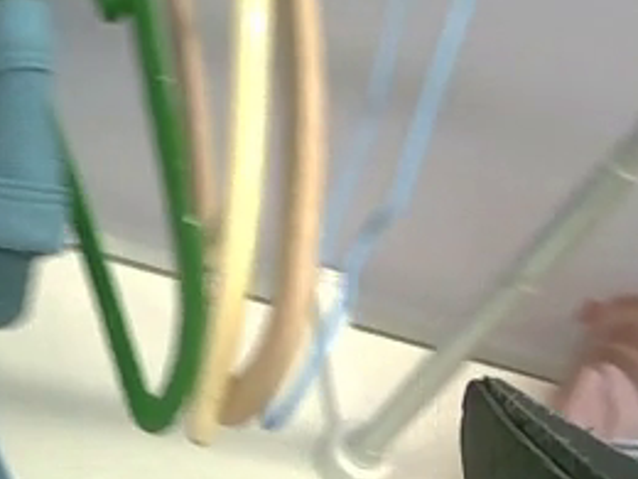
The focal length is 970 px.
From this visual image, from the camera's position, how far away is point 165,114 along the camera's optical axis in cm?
37.7

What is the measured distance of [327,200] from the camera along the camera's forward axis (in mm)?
830

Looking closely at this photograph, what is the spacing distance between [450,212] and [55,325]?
35.2 centimetres

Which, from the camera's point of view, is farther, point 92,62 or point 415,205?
point 415,205

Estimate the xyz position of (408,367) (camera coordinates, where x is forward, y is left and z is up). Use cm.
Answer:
(89.7, -8.1, -11.8)

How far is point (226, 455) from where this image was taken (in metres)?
0.739

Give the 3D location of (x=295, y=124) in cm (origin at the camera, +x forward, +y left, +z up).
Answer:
(33.6, 0.9, 3.9)

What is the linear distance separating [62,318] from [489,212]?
377mm

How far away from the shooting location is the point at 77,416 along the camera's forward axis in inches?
27.42

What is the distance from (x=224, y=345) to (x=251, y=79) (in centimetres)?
8.9

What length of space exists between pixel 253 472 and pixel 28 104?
52.1 cm

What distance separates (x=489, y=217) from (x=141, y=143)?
1.017 feet

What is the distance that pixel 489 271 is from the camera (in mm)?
916

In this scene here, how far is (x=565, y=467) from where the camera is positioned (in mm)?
106

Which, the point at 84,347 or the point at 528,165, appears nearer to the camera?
the point at 84,347

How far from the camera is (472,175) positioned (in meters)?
0.826

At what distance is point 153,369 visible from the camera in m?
0.757

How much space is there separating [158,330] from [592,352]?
0.401 m

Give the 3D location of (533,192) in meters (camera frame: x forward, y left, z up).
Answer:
(0.845, -0.181, 0.039)

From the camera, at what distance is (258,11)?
1.064ft
